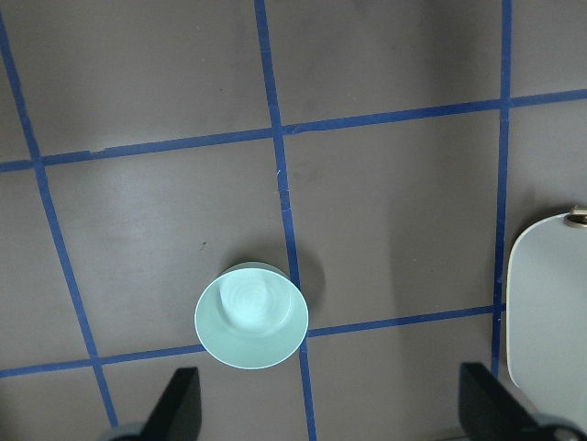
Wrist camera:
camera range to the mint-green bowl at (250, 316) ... 48.9 centimeters
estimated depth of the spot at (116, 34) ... 39.5 centimeters
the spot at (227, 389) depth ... 52.0 centimeters
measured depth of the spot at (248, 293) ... 48.0 centimeters
